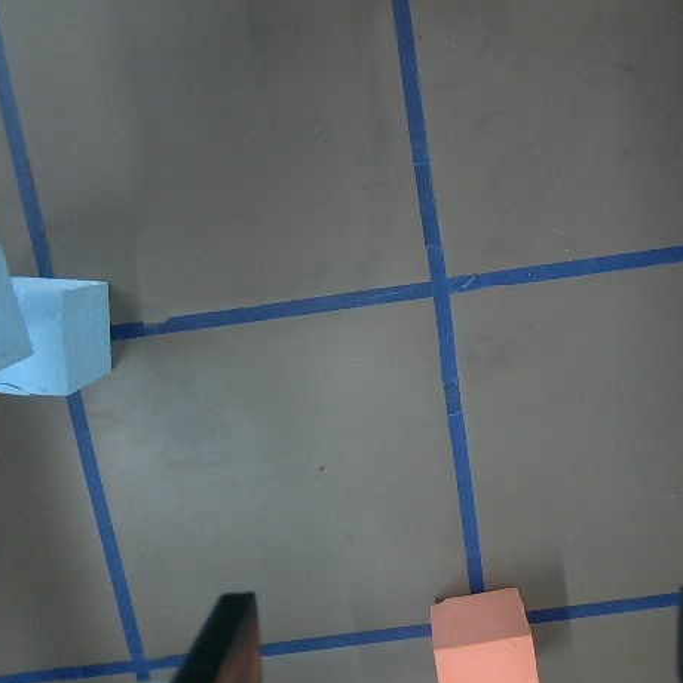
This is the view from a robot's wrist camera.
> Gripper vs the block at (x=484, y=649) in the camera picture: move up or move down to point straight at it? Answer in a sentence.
To face the block at (x=484, y=649) head-on, the arm should shift in its camera frame down.
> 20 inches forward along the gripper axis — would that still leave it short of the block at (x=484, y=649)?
No.
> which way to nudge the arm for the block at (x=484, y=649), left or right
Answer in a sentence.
For alignment with the block at (x=484, y=649), the direction of travel is right.
